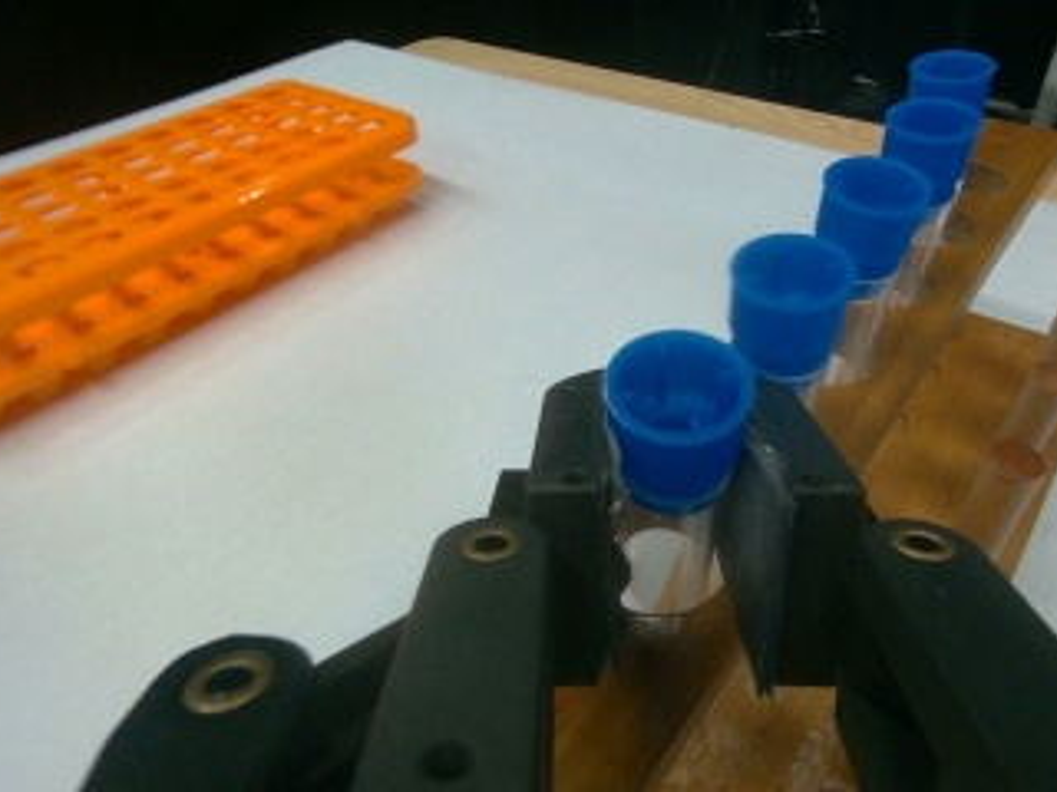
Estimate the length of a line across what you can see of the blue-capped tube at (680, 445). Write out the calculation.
True size ≈ 3.6 cm
Opposite edges: (680, 331), (680, 612)
Size in pixels = 612 - 331 = 281 px
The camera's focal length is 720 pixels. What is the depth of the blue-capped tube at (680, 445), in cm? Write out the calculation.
Depth = focal length · true size / size in pixels = 720 · 3.6 / 281 = 9.2 cm
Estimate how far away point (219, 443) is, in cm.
26.2
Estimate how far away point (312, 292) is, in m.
0.334
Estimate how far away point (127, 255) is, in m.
0.278
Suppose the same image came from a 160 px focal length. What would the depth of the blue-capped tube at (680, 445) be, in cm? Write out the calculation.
Depth = focal length · true size / size in pixels = 160 · 3.6 / 281 = 2.0 cm
